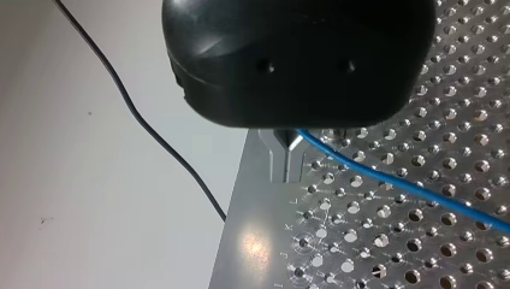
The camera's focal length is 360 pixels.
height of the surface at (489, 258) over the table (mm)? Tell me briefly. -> It's 0 millimeters up.
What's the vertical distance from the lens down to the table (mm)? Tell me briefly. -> It's 258 millimeters up.
